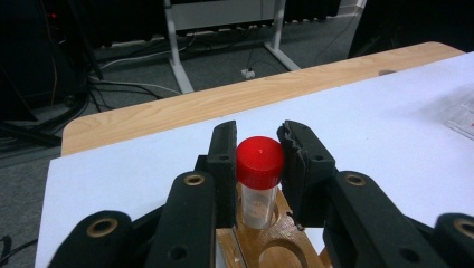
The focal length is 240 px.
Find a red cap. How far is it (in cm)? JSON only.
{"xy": [261, 159], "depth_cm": 8.9}
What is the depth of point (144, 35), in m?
1.897
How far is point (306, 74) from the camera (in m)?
0.451
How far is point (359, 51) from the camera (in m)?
1.447
